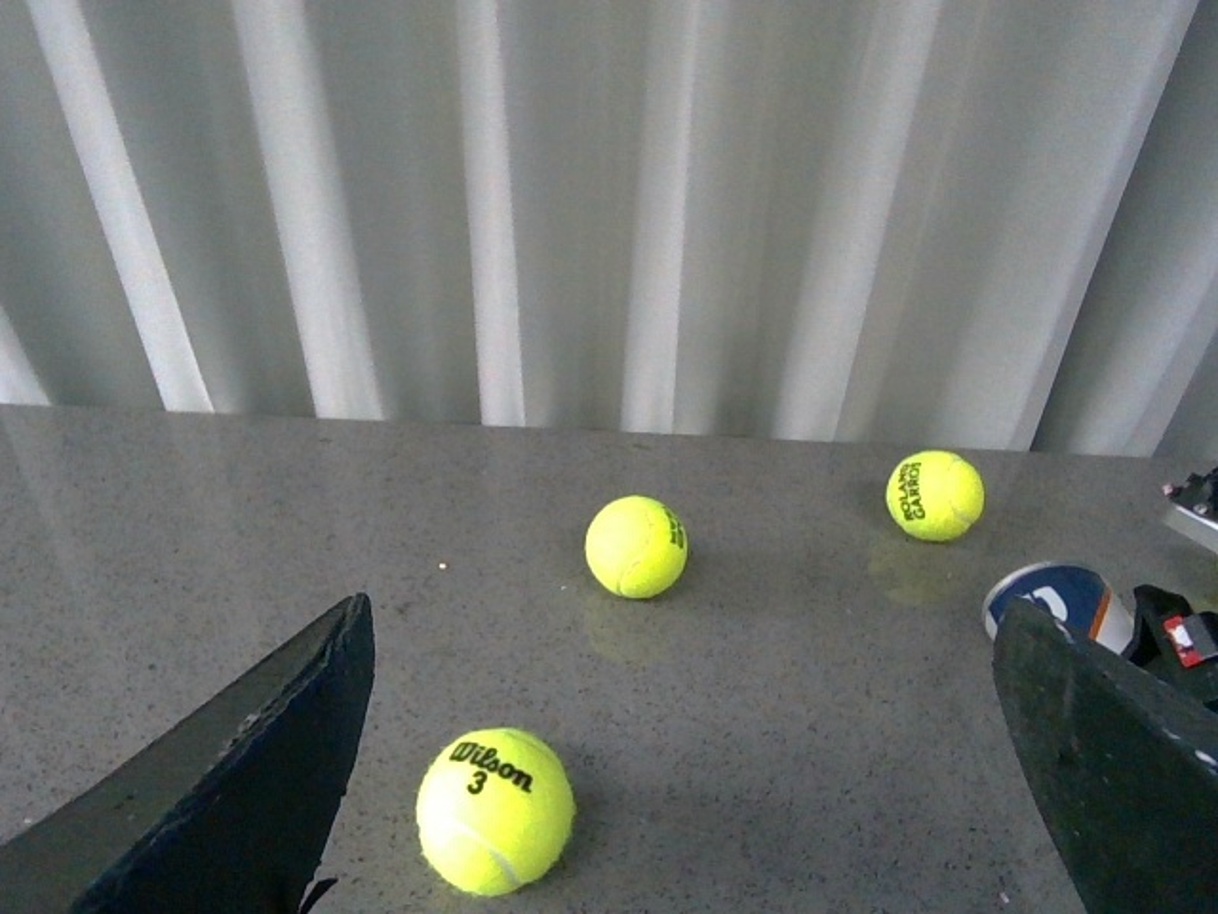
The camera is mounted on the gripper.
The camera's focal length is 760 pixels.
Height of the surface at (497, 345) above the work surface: 8 cm
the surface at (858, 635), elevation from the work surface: 0 cm
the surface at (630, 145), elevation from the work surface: 25 cm
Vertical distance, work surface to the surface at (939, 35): 34 cm
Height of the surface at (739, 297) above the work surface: 13 cm
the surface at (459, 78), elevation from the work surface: 29 cm
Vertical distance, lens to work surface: 34 cm
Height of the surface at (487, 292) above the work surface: 13 cm
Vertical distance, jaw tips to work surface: 27 cm
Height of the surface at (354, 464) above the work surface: 0 cm
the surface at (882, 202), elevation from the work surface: 22 cm
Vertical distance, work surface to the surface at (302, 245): 16 cm
